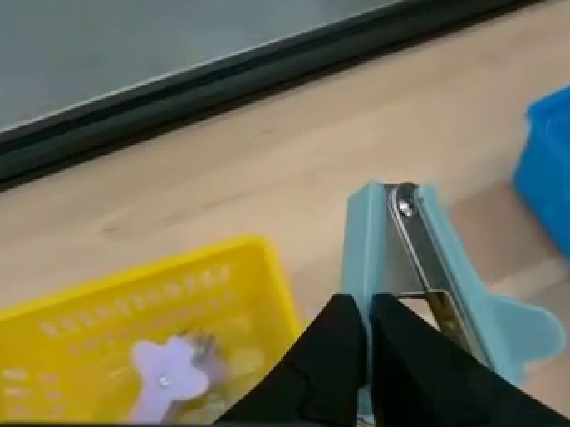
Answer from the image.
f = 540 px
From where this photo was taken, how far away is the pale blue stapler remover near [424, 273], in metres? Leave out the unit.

0.107

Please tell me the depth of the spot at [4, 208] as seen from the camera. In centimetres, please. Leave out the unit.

28.1

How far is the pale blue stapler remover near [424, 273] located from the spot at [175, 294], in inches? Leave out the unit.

5.5

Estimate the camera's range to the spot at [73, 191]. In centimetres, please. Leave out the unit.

28.6

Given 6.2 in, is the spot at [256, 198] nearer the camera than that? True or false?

false

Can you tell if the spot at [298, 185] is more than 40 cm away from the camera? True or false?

false

